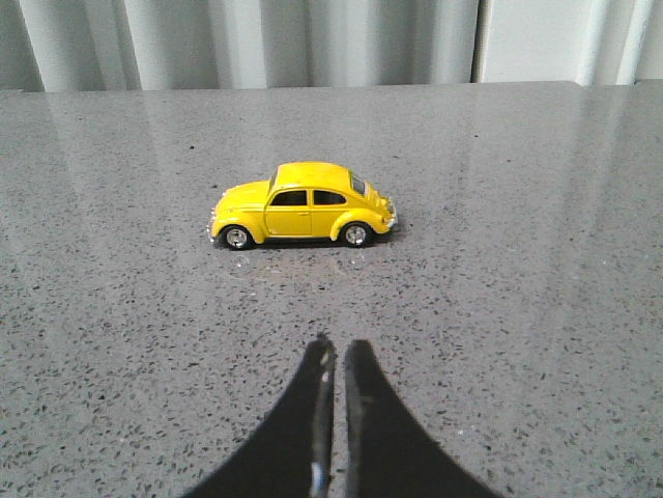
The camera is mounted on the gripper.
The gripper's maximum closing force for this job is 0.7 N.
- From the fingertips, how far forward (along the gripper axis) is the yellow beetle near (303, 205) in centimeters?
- 17.3 centimetres
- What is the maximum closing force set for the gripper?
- The maximum closing force is set to 0.7 N.
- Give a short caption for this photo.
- Toy car on a speckled surface
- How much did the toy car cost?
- I can't tell what the toy car cost from a photo.
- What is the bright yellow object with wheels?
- It is a toy car with a rounded, classic shape.
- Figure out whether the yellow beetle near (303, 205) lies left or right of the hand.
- left
